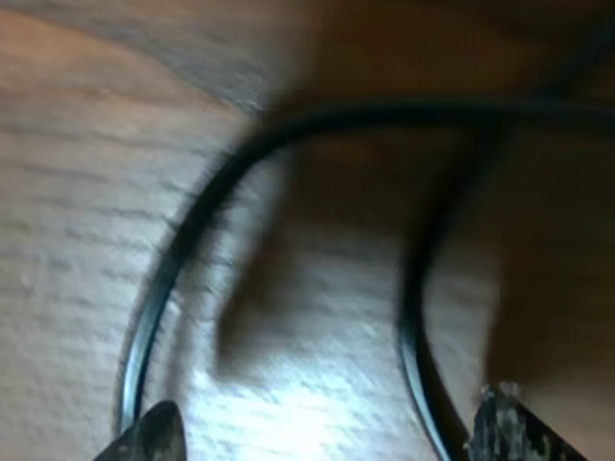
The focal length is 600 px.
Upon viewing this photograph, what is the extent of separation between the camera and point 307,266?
0.099m

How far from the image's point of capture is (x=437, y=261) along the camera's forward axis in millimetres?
95

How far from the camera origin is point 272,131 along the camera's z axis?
9.2 cm

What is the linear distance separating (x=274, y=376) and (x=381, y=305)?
2.4cm

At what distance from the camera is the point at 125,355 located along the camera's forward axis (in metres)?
0.110

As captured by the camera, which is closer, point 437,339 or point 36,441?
point 437,339

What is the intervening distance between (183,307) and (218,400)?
19 mm

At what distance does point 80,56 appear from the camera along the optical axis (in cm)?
9.2

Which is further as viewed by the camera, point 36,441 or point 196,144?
point 36,441

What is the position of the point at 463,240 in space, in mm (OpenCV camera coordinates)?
(24, 2, 94)

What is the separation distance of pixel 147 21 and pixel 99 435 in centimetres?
7.8

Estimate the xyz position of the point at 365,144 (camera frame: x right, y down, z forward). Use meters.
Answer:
(0.009, -0.013, 0.091)

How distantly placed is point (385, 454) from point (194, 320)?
0.139 ft

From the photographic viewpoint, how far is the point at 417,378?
0.334 feet

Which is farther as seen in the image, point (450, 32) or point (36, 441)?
point (36, 441)

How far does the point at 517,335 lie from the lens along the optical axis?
98 mm

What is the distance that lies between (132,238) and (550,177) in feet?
0.220

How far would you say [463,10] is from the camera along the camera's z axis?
8.2 cm

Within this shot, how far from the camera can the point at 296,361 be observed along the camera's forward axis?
105 mm

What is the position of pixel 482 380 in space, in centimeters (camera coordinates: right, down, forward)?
(3.0, 2.5, 10.1)

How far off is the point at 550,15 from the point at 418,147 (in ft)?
0.082
